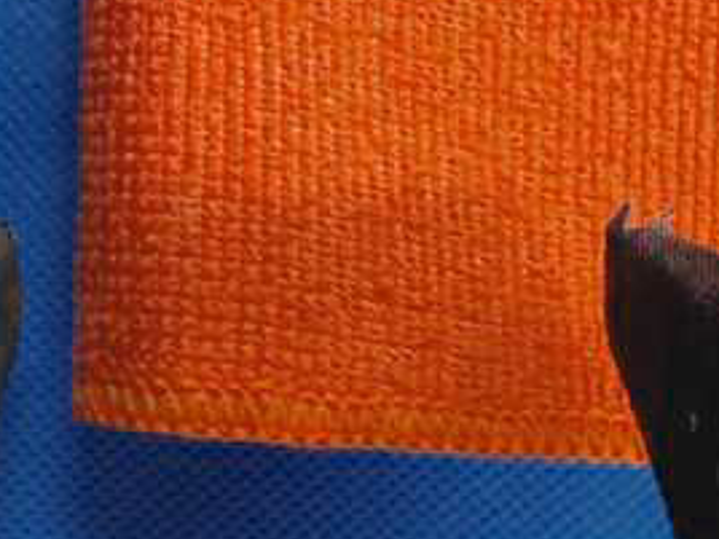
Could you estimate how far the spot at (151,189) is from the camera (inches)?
Roughly 6.3in.
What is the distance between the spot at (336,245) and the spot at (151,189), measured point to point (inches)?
Best guess: 0.7in.
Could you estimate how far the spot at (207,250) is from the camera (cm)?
I'd say 16.0cm.
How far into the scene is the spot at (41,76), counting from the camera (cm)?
The depth is 17.4cm.
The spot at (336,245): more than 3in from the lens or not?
yes
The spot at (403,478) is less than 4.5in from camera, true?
no
